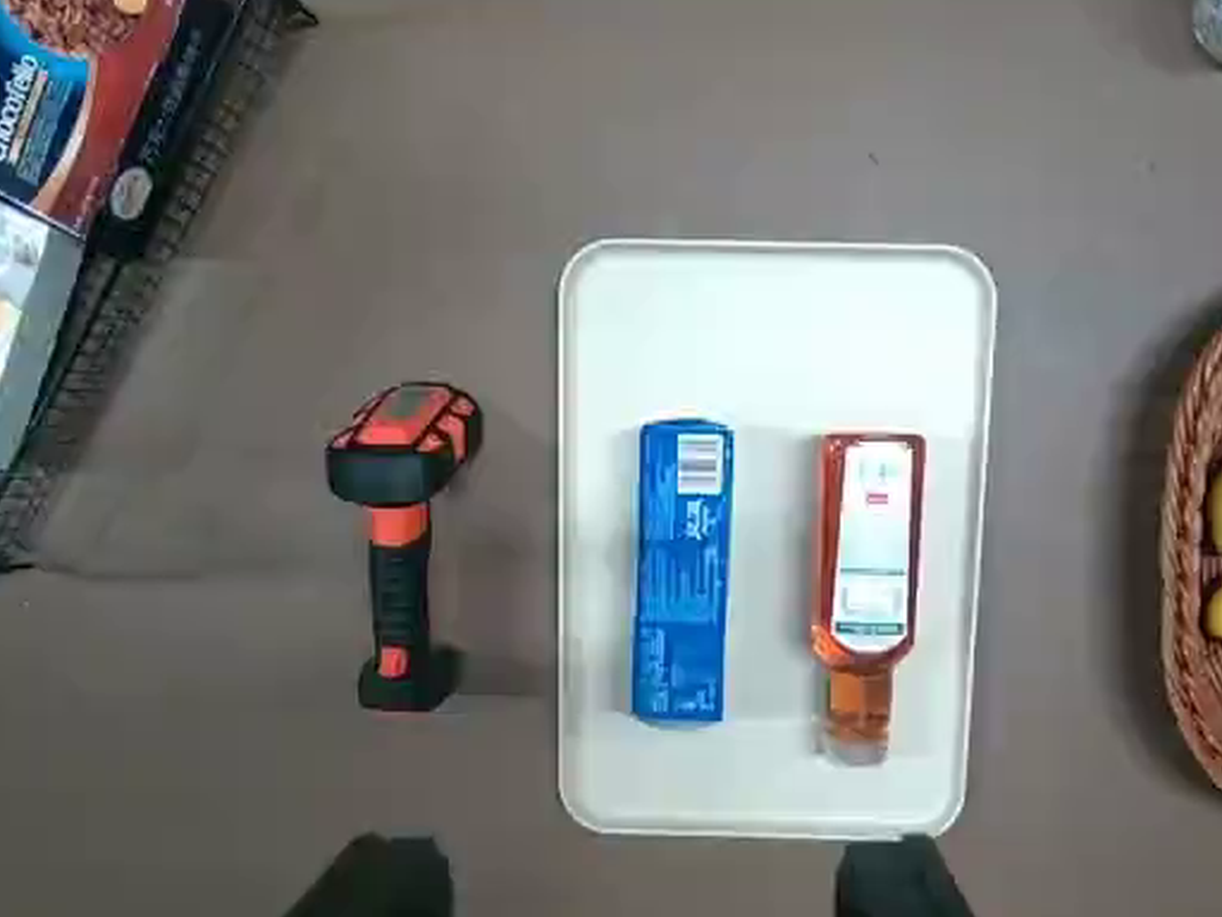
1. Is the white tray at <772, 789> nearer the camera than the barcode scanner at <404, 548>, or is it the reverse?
the barcode scanner
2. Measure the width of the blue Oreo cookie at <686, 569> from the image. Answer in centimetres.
approximately 5.4 centimetres
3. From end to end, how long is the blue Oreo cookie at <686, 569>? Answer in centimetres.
approximately 17.7 centimetres
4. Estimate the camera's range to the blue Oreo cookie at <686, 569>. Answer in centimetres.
approximately 53.5 centimetres
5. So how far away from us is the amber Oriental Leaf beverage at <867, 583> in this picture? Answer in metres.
approximately 0.529 metres
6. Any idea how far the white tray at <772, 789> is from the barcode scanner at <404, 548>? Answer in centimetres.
approximately 28.1 centimetres
